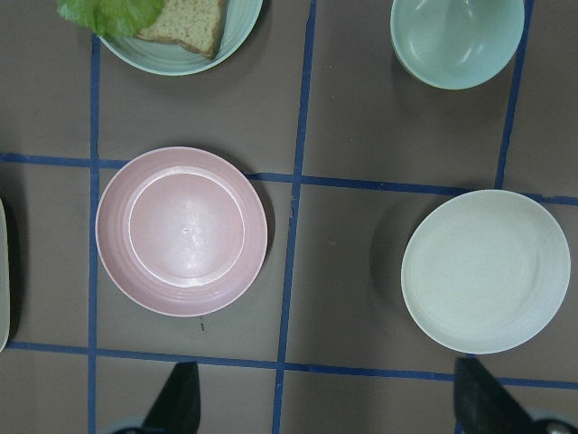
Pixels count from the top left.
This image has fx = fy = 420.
Report the horizontal and vertical correction that brings the gripper in line with the pale pink plate at (181,231).
left 14.8 centimeters, then up 0.3 centimeters
Give me the fingertip distance to the cream-white plate at (486,270).
42.0 centimeters
Along the gripper's forward direction, how far do the fingertips have left to the pale pink plate at (181,231)?
34.9 centimeters
